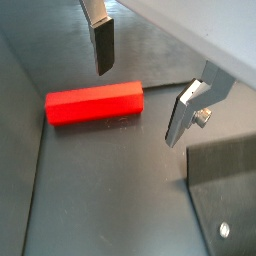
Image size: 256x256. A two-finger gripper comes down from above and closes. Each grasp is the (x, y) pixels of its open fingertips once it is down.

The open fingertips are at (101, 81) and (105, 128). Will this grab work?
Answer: Yes

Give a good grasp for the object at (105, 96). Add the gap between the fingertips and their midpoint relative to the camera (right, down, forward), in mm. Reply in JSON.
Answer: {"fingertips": [[94, 84], [96, 127]], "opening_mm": 71, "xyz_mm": [-48, -30, 254]}

